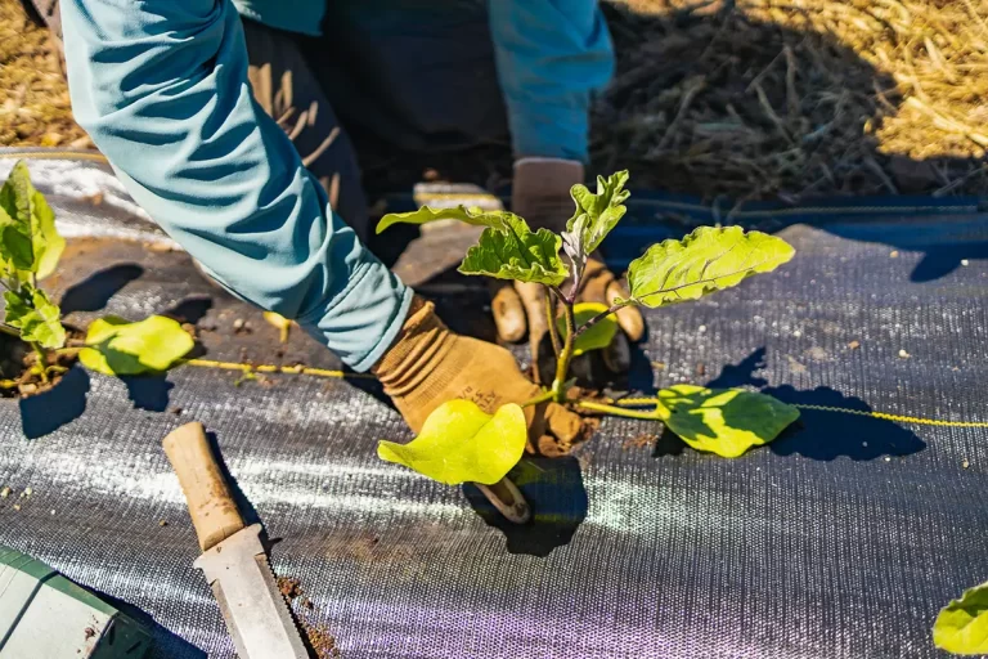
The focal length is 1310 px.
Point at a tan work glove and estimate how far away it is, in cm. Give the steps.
Position in the image: (530, 300)
Edge pixels: (533, 158), (576, 375)
Size in pixels = √((576 − 533)² + (375 − 158)²) = 221 px
Actual size ≈ 18.7 cm
Distance from the camera = focal length × actual size ÷ size in pixels = 1310 × 18.7 ÷ 221 = 110.8 cm
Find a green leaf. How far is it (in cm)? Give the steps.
Position in the image: (498, 245)
Edge pixels: (390, 214), (567, 270)
Size in pixels = √((567 − 390)² + (270 − 214)²) = 186 px
Actual size ≈ 12.5 cm
Distance from the camera = focal length × actual size ÷ size in pixels = 1310 × 12.5 ÷ 186 = 88.0 cm
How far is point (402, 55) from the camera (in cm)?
126.0
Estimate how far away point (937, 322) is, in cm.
104.4
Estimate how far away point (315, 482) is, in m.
0.99
